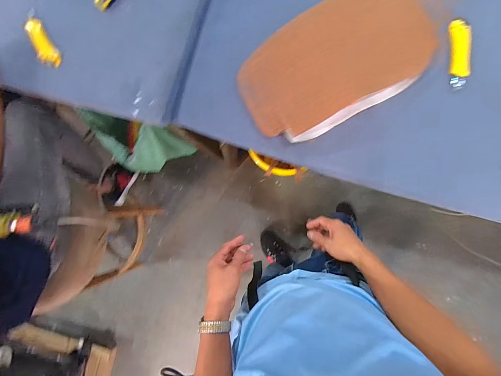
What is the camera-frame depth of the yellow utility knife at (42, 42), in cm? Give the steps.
Edge pixels: (27, 16), (58, 67)
Actual size across the line of sight ≈ 14.6 cm
Size in the image = √((58 - 27)² + (67 - 16)²) = 60 px
Focal length ≈ 260 px
Distance from the camera = focal length · actual size / size in the image = 260 · 14.6 / 60 = 63.3 cm
